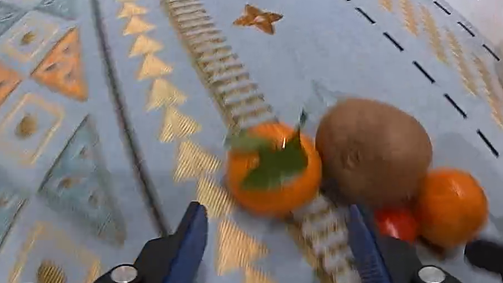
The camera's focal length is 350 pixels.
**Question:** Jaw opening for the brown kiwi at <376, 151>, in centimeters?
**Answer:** 5.6 centimeters

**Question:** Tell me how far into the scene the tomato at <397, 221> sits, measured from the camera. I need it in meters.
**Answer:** 0.154 meters

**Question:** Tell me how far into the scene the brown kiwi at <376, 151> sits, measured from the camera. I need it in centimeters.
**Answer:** 15.2 centimeters

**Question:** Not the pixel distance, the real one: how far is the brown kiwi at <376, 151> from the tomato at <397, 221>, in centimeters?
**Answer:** 3.7 centimeters

